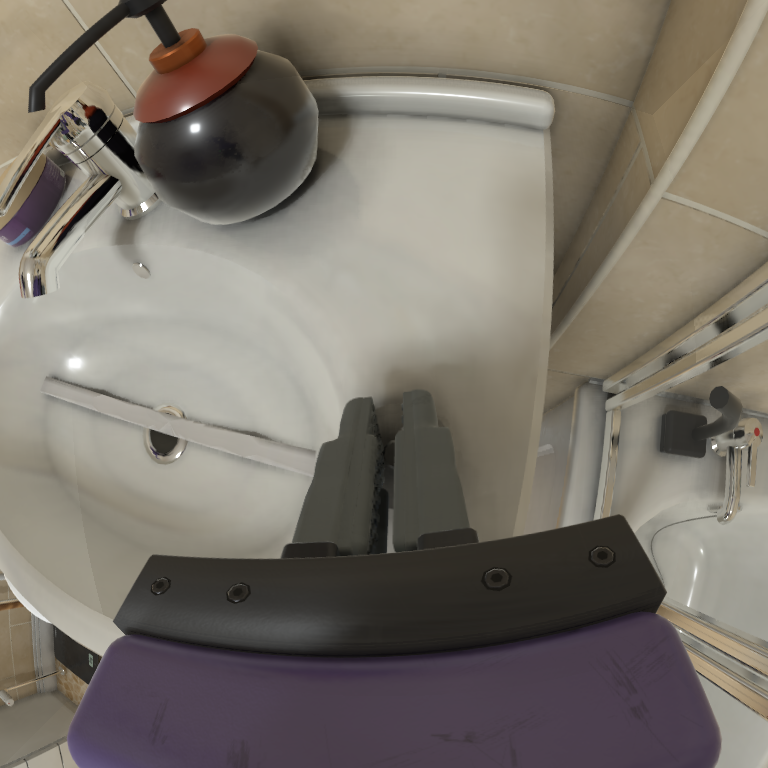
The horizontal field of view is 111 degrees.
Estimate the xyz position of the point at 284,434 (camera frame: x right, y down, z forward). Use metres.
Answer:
(-0.074, 0.038, 0.288)

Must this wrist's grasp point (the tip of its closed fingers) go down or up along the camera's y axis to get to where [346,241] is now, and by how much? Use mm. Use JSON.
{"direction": "up", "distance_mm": 92}

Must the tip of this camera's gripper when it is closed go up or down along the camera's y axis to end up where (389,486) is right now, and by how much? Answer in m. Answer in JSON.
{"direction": "down", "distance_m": 0.025}

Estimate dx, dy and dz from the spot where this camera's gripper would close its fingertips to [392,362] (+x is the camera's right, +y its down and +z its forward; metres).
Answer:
(0.000, -0.026, 0.031)

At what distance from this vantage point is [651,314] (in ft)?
0.938

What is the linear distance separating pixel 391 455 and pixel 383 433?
15mm

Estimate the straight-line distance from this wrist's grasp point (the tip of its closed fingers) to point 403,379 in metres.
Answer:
0.034

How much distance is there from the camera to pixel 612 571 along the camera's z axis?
0.163ft

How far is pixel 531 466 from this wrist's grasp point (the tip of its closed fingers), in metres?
0.068

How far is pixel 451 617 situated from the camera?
5.0 cm

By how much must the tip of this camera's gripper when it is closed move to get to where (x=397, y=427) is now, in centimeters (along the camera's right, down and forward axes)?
(0.2, 0.2, 1.0)

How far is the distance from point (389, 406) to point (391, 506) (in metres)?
0.041

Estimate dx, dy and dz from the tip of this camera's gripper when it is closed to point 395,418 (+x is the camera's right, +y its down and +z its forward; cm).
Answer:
(0.1, -0.2, 1.1)

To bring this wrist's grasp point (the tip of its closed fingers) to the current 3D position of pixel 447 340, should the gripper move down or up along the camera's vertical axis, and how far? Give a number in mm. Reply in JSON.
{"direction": "up", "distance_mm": 36}

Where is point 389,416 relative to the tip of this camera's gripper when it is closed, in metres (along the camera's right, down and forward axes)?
(-0.001, -0.003, 0.012)

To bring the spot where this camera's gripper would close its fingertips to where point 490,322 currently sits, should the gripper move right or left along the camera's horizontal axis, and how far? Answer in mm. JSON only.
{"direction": "right", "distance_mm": 47}

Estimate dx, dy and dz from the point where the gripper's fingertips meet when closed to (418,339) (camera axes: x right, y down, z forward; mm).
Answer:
(13, -37, 32)

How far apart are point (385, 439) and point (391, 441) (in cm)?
1.0

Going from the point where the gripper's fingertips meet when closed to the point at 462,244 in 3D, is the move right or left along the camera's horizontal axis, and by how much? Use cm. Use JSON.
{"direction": "right", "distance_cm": 3.7}

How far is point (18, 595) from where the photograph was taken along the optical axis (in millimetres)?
645
